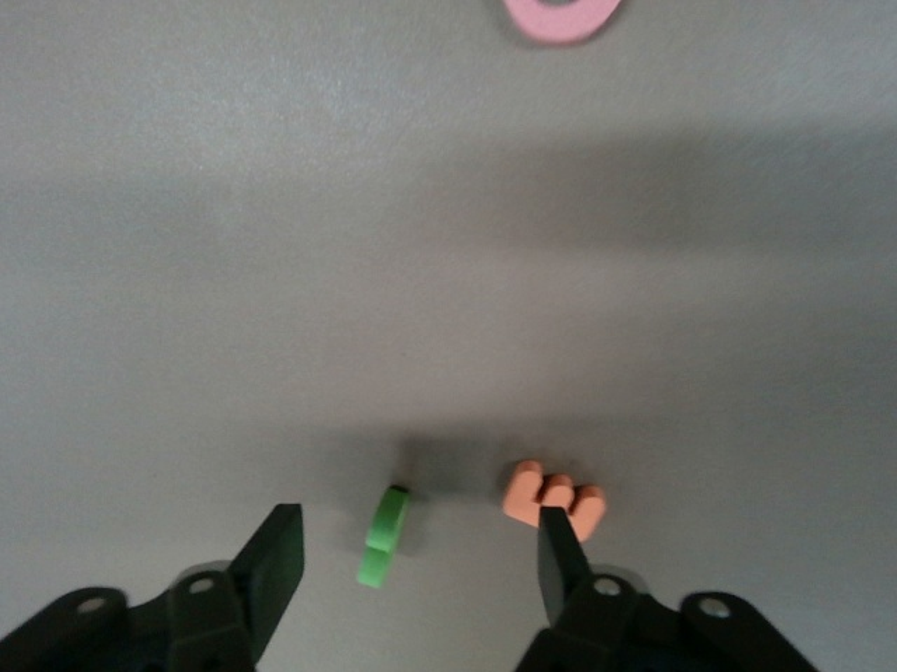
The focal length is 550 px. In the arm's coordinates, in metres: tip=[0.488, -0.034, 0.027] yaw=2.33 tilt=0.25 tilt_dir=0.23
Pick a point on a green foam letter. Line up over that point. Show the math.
Green foam letter: at (381, 535)
Spot straight below the gripper: (437, 482)
Error right in the picture ≈ -0.016 m
Error up in the picture ≈ -0.010 m
Picture right, in the arm's axes = (cos(yaw), sin(yaw)) = (cos(2.33), sin(2.33)) = (-0.688, 0.725)
Picture up, in the arm's axes = (-sin(yaw), cos(yaw)) = (-0.725, -0.688)
Move = error right × picture right + error up × picture up = -0.016 × (-0.688, 0.725) + (-0.010) × (-0.725, -0.688) = (0.018, -0.005) m
Goal = tip + move = (0.488, -0.034) + (0.018, -0.005) = (0.506, -0.039) m
Length of the move = √(0.018² + (-0.005)²) = 0.019 m
Lined up before moving (within 0.02 m)? 0.019 < 0.02, so yes
